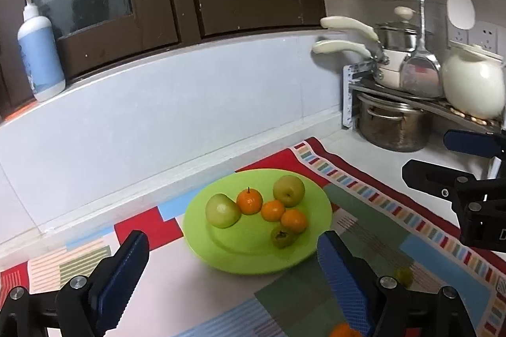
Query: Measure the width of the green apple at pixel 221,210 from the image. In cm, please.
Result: Approx. 5.0 centimetres.
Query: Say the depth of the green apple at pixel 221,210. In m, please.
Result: Approx. 0.333 metres.
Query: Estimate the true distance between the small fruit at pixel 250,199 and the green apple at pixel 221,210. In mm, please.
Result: Approx. 50 millimetres.
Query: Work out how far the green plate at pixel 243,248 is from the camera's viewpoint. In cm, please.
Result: Approx. 31.8 centimetres.
